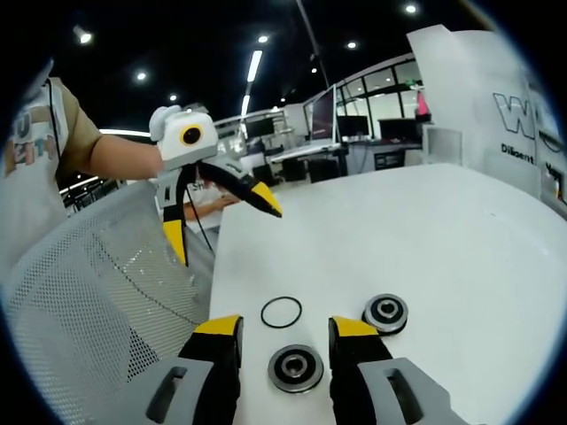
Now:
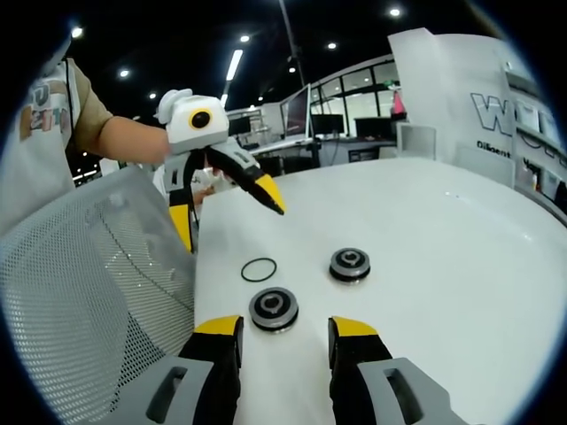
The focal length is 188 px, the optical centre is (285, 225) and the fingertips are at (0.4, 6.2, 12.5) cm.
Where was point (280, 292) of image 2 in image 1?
[303, 352]
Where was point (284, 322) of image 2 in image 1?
[307, 387]
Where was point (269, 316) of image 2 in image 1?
[291, 381]
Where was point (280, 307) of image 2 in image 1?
[304, 371]
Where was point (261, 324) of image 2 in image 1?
[283, 388]
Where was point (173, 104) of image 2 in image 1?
[164, 121]
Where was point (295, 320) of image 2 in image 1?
[319, 381]
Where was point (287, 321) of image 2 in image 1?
[311, 385]
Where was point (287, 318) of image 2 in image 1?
[311, 382]
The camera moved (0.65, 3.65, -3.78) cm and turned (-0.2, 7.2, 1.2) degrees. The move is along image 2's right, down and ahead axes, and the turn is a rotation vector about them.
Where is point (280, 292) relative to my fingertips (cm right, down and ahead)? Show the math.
Match in image 1: (303, 352)
Lens distortion: too large to triangulate
Depth ≈ 15.7 cm
Right of the camera ≈ -0.5 cm
Down from the camera ≈ 5.9 cm
Offset = (right, down, depth) - fingertips = (-0.5, 5.9, 15.7) - (0.4, 6.2, 12.5) = (-0.9, -0.3, 3.2) cm
Between the fingers? no
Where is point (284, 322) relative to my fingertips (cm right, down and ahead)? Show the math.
Match in image 1: (307, 387)
Lens distortion: too large to triangulate
Depth ≈ 13.5 cm
Right of the camera ≈ -0.1 cm
Down from the camera ≈ 7.7 cm
Offset = (right, down, depth) - fingertips = (-0.1, 7.7, 13.5) - (0.4, 6.2, 12.5) = (-0.5, 1.5, 1.0) cm
Between the fingers? maybe
